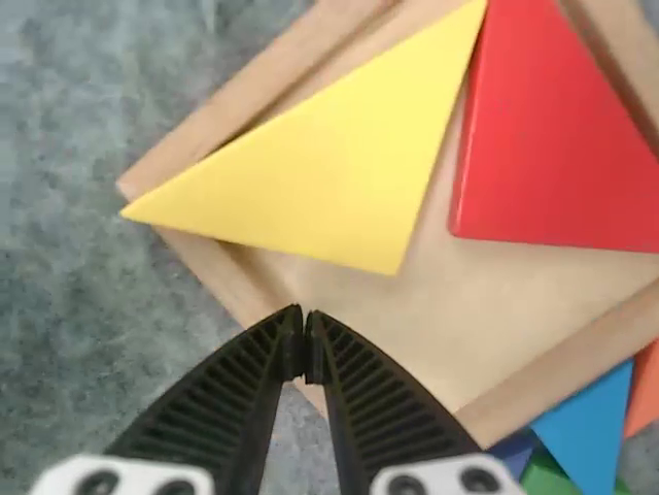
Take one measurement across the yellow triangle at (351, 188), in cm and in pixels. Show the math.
Actual span: about 5.1 cm
Edges: (300, 103), (399, 268)
Span in the image = sqrt((399 - 300)^2 + (268 - 103)^2) = 192 px
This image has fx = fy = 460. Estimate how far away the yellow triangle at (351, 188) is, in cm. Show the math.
Distance = focal length * actual span / span in the image = 460 * 5.1 / 192 = 12.2 cm
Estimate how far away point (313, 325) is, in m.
0.12
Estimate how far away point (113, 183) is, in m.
0.13
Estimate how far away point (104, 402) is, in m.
0.14
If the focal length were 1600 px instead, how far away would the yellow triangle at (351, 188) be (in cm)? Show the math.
Distance = focal length * actual span / span in the image = 1600 * 5.1 / 192 = 42.5 cm
